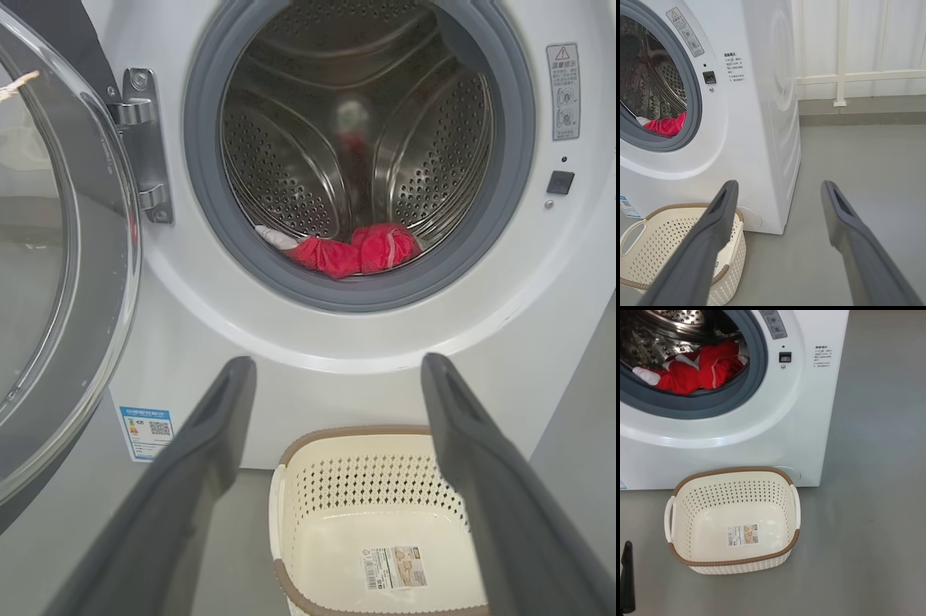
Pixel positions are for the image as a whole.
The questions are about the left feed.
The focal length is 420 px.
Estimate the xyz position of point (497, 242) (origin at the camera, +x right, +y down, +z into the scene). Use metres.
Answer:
(0.205, -0.070, 0.440)

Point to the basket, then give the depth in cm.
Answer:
(304, 514), 57.0 cm

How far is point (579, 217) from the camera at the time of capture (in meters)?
0.410

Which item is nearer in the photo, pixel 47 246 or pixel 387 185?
pixel 47 246

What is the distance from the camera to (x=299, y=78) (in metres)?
0.671

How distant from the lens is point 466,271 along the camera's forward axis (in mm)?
461

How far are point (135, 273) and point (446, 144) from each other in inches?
22.88

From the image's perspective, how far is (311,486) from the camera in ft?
1.845

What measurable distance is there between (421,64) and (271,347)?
18.93 inches

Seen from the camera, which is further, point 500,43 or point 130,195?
point 500,43

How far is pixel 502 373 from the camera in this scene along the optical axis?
1.644 feet

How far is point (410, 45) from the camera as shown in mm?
609

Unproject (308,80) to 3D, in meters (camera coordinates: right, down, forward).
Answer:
(0.001, -0.360, 0.675)

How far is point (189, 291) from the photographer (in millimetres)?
492

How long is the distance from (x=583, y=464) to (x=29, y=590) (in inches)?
33.22

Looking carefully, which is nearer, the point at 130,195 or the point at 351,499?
the point at 130,195

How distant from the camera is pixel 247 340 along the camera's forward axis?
511mm

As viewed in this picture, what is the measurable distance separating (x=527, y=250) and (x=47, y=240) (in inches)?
17.41
